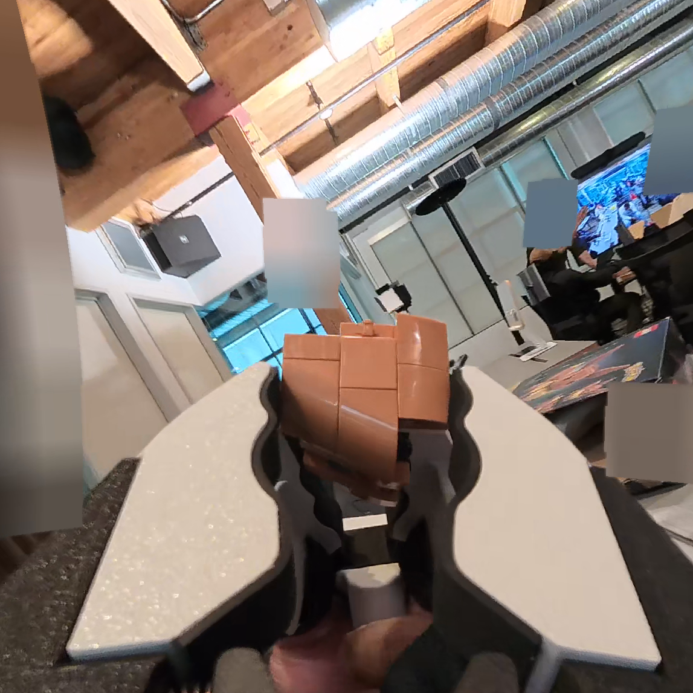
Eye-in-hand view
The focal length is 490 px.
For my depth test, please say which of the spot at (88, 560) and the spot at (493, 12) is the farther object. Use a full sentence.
As for the spot at (88, 560) and the spot at (493, 12), the farther away is the spot at (493, 12).

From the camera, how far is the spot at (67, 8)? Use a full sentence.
The spot at (67, 8) sits 2786 mm from the camera.

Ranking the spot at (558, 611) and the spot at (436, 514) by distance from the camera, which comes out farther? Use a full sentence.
Depth comparison of the spot at (558, 611) and the spot at (436, 514): the farther is the spot at (436, 514).

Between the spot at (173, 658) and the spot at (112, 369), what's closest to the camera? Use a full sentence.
The spot at (173, 658) and the spot at (112, 369) differ in depth, and the closer of them is the spot at (173, 658).

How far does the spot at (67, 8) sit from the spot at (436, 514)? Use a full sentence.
The real-world distance between the spot at (436, 514) and the spot at (67, 8) is approximately 3452 mm.

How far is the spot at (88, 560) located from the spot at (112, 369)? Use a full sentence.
The direct distance between the spot at (88, 560) and the spot at (112, 369) works out to 3378 mm.

